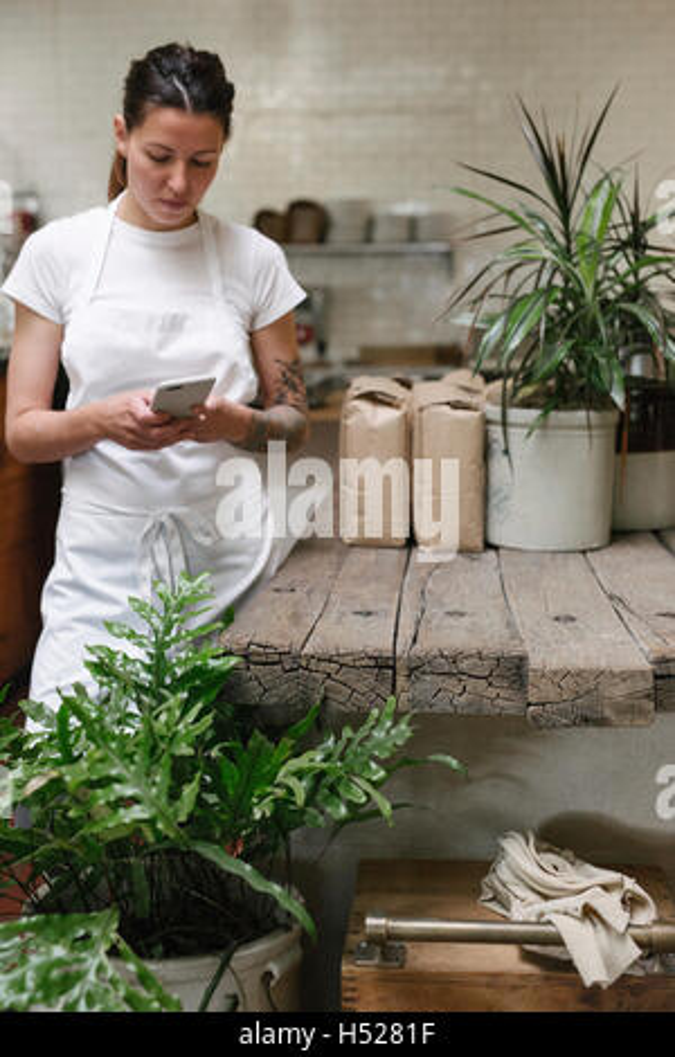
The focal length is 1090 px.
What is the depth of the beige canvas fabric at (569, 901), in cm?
145.0
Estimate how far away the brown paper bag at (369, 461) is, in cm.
191.2
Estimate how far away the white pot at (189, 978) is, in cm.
134.9
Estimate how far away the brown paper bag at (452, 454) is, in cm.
188.4
